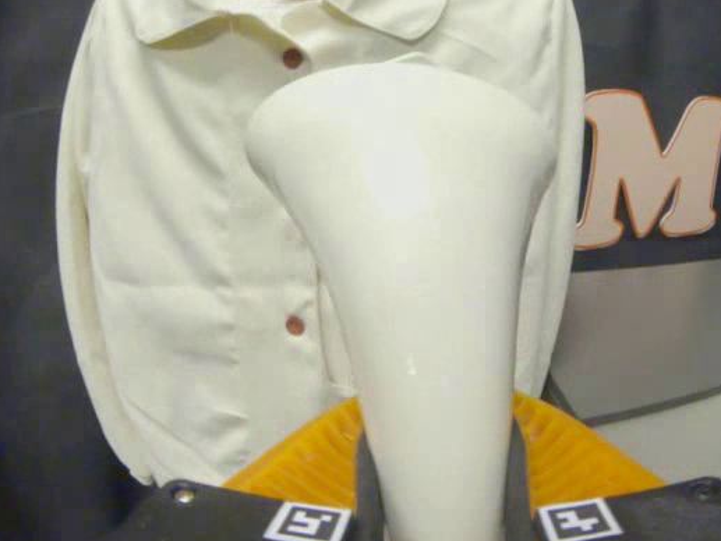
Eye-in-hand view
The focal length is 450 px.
### What's the z-distance of the cream button-up shirt @ (175,215) from the camera? Measure in cm. Number only.
30.5

### Find the depth of the point at (234,55). Measure in cm. Number only.
26.9

### how far away is the point at (685,127) from the camera in this shot
Measure in cm. Number only.
60.8

### Please report how much more distance separates the camera from the point at (598,21) than from the point at (320,372). Measure in cm. Number only.
21.9

### does the point at (261,240) exceed 50 centimeters in distance from the camera
no

### Distance between the point at (598,21) and the cream button-up shirt @ (175,215) please
Measure in cm. Number only.
71.5

### Say how far the point at (180,237) is from the point at (197,287). Measure in cm. Number only.
4.3

